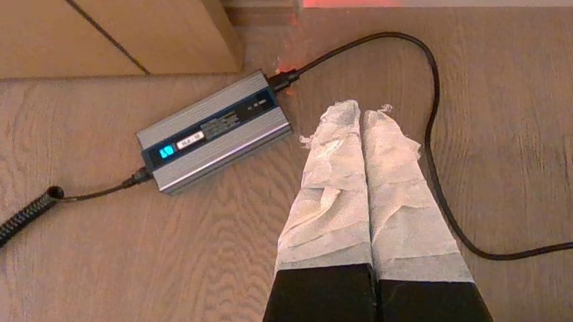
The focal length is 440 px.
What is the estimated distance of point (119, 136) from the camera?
77.1cm

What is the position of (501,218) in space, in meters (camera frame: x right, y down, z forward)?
(0.326, 0.087, 0.655)

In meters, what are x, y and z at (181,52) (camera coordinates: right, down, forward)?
(-0.160, -0.167, 0.682)

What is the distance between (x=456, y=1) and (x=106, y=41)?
0.57 meters

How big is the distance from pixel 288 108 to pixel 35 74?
43.9cm

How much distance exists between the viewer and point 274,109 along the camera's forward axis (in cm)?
68.8

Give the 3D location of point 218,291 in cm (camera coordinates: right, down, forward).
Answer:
(-10.2, 19.7, 69.4)

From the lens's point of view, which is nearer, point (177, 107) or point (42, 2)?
point (42, 2)

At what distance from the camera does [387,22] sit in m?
0.75

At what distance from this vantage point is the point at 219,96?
704 millimetres

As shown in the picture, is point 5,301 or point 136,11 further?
point 5,301

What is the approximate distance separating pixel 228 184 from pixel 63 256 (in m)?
0.29

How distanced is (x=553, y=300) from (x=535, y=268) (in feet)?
0.16

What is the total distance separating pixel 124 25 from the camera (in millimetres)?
605

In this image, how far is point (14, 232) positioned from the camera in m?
0.74

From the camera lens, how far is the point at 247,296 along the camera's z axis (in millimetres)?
686

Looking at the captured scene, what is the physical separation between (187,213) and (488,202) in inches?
18.51

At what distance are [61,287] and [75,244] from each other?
0.221ft

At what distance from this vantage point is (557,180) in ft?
2.15

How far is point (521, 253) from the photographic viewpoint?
2.099 ft
